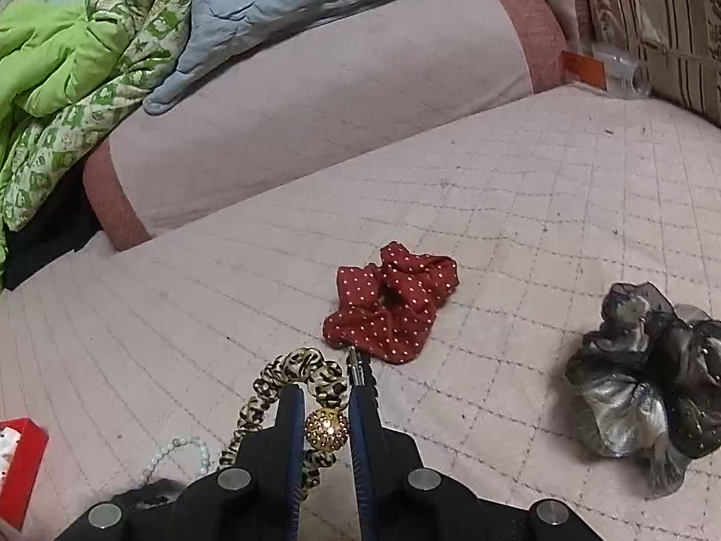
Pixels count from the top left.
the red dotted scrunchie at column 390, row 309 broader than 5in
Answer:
no
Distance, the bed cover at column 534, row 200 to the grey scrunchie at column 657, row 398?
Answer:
9.1in
